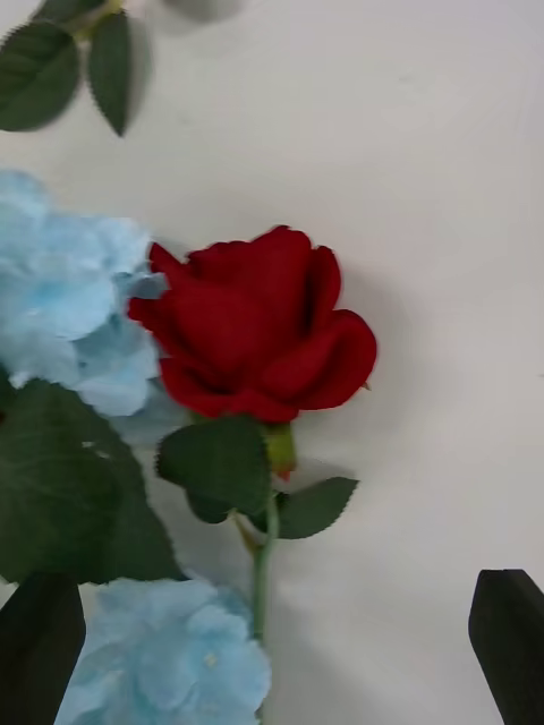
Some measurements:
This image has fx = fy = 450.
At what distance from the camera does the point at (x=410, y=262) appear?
Around 184 mm.

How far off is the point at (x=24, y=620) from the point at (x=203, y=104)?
Around 220 mm.

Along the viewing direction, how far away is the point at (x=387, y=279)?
Around 188 mm.

